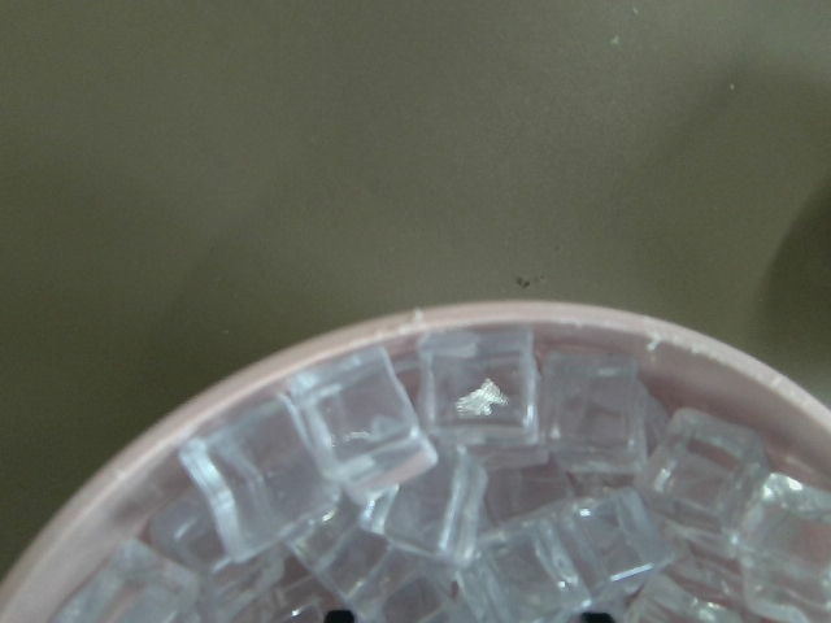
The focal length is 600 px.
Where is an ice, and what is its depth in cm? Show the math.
Pixel: (370, 447)
Edge pixels: (312, 446), (409, 400)
Span in pixels = √((409 − 312)² + (446 − 400)²) = 107 px
Physical span ≈ 2.1 cm
Depth = focal length × physical span / span in pixels = 600 × 2.1 / 107 = 11.8 cm
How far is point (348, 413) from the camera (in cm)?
11.6
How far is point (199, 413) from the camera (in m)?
0.10
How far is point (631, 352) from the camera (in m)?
0.12
